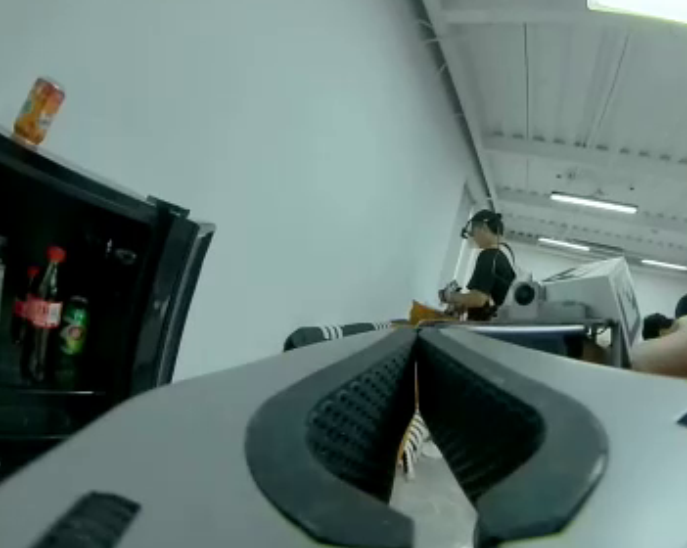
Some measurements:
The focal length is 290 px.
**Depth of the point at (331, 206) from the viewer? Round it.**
around 143 cm

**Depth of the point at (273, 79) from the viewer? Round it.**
around 92 cm

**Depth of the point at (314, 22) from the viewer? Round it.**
around 92 cm

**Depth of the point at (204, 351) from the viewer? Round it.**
around 111 cm

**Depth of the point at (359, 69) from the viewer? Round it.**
around 122 cm

